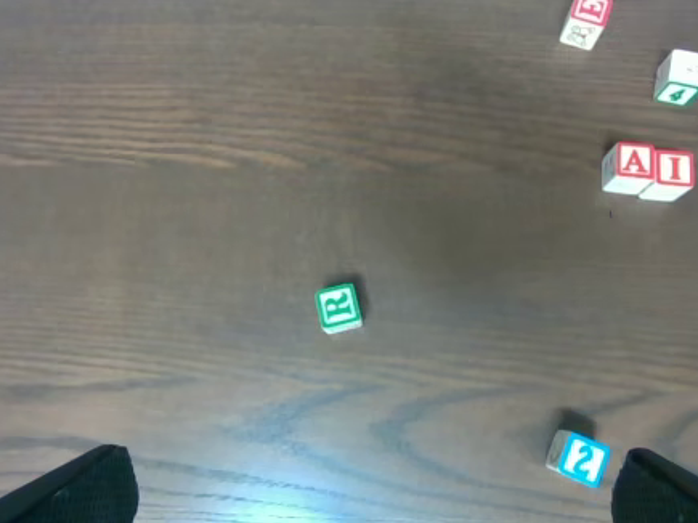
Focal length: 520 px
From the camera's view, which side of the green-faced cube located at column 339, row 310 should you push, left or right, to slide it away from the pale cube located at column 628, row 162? right
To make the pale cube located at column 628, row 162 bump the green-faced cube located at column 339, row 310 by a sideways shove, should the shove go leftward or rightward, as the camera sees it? leftward
